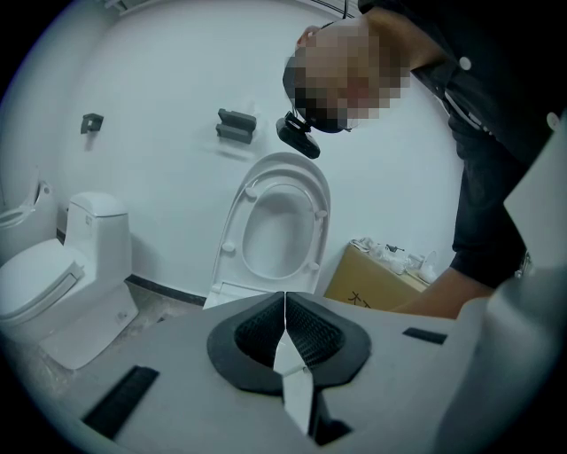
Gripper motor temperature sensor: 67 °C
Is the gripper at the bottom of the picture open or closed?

Closed, with the tips meeting.

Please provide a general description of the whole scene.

The photo shows a white-walled room containing toilets, one of which stands in the centre with its seat raised. A person in dark clothing, wearing a device on the head, leans in from the right, and a cardboard box with white crumpled material on top sits near the wall. A grey surface with dark gripper jaws occupies the foreground.

Can you measure the raised seat near [278, 227] to the spot at [339, 220] in cm? Just the number.

48.8

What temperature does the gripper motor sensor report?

67 °C.

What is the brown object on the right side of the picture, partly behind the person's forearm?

A cardboard box.

Tell me the distance between the spot at [183, 233] and the spot at [165, 172]. In cm, please. Just the number.

35.4

